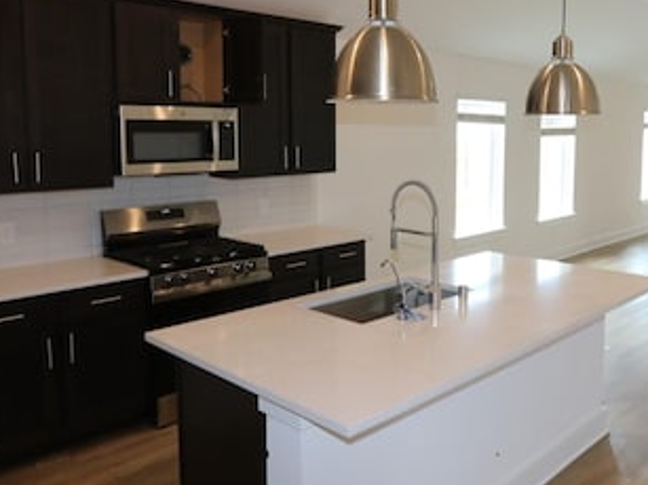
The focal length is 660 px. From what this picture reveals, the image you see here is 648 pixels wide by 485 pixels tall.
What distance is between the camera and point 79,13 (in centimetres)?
356

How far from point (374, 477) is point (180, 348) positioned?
2.54 ft

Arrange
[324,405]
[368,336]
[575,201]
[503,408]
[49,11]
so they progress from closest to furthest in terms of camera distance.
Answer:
1. [324,405]
2. [368,336]
3. [503,408]
4. [49,11]
5. [575,201]

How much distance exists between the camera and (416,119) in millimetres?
5762

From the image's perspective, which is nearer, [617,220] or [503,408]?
[503,408]

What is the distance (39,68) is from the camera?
3470mm

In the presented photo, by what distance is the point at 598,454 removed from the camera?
3.24 metres

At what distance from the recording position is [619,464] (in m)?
3.14

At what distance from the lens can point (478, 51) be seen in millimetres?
6049

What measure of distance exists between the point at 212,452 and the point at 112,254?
1.92 m

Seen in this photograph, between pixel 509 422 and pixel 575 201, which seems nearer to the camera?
pixel 509 422

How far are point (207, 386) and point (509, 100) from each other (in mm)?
5273

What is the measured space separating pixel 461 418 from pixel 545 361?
638 millimetres

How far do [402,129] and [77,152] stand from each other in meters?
2.86

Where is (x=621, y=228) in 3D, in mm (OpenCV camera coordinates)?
(4272, -187, 8874)

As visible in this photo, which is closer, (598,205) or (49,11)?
(49,11)

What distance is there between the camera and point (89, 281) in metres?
3.50

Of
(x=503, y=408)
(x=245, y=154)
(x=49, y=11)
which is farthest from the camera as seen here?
(x=245, y=154)

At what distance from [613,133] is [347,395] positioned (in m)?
7.78

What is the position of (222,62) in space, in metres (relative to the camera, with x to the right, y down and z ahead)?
(-0.65, -1.21, 4.43)

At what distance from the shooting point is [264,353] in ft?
7.24

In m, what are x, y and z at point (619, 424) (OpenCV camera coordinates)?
(1.65, 1.02, 3.54)

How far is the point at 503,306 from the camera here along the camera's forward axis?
2.65 meters
